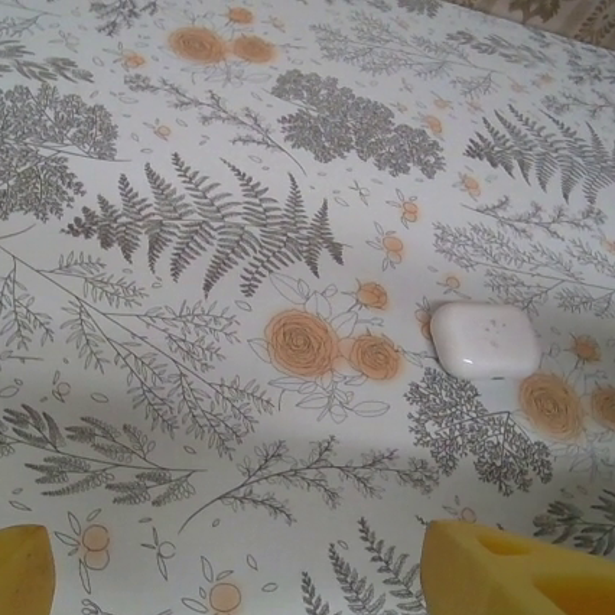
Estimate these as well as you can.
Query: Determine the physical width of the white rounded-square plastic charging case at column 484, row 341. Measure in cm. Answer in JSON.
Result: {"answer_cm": 4.2}
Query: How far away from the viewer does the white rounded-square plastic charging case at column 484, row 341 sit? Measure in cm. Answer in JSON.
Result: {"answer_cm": 29.7}
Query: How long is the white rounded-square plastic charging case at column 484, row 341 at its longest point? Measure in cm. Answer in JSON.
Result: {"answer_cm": 5.9}
